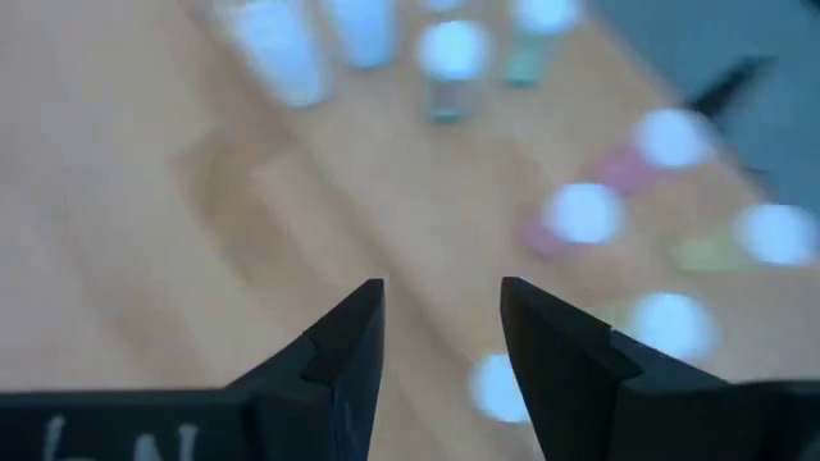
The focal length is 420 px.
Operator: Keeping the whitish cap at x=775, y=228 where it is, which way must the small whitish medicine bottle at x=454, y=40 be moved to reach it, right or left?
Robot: right
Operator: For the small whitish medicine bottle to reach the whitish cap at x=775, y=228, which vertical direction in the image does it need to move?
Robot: down
